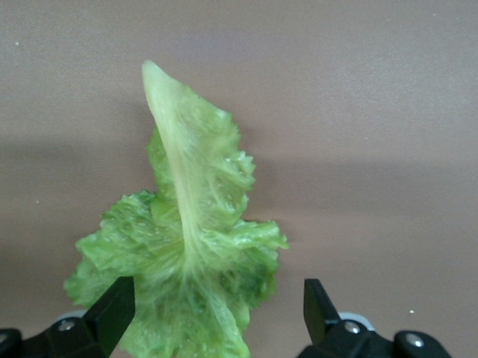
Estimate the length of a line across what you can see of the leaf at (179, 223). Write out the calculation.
Real size ≈ 9.7 cm
Edges: (118, 201), (277, 260)
Apparent size = √((277 - 118)² + (260 - 201)²) = 170 px
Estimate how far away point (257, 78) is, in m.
0.153
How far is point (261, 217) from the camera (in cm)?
16.9
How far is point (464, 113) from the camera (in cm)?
16.5
